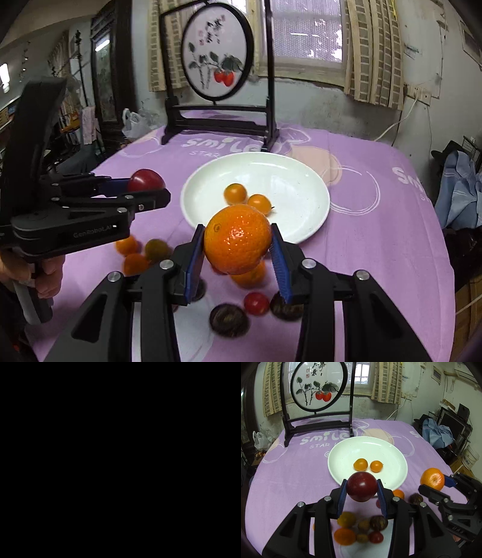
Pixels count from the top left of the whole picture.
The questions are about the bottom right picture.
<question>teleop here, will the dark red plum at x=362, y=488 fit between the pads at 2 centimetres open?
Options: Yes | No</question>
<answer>No</answer>
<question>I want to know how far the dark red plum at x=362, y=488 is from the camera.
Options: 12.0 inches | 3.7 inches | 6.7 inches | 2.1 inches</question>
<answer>3.7 inches</answer>
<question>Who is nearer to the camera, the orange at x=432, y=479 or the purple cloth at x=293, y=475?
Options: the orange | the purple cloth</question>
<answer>the orange</answer>
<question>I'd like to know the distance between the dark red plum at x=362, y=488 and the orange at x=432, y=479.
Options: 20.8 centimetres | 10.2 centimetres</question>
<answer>10.2 centimetres</answer>
